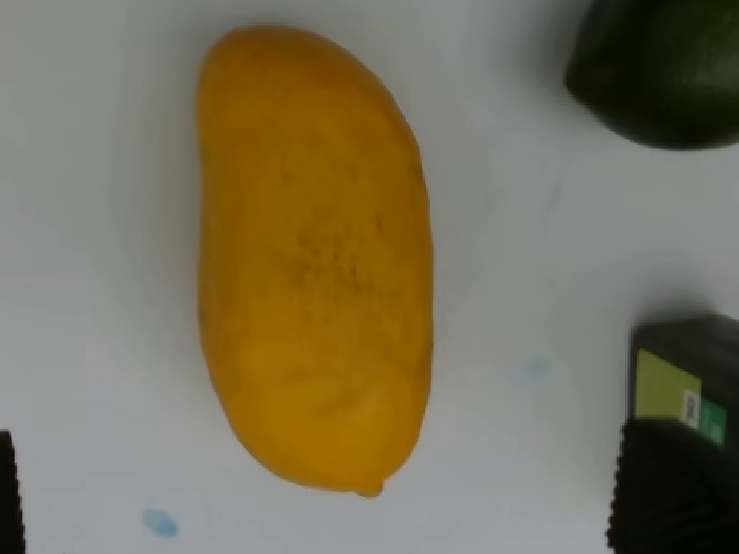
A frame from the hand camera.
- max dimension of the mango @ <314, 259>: 11.5 cm
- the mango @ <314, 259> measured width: 6.0 cm
